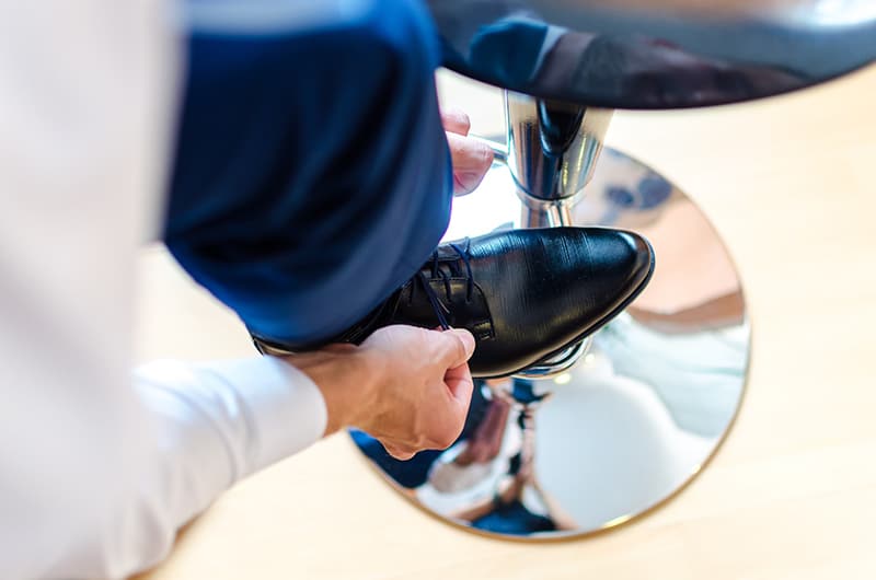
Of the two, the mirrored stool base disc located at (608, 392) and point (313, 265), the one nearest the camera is point (313, 265).
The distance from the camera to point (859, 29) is 65 cm.
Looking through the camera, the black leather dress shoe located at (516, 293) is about 86 cm away.
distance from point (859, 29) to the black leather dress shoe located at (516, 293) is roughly 31 cm
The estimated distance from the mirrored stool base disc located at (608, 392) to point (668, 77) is 45 cm.
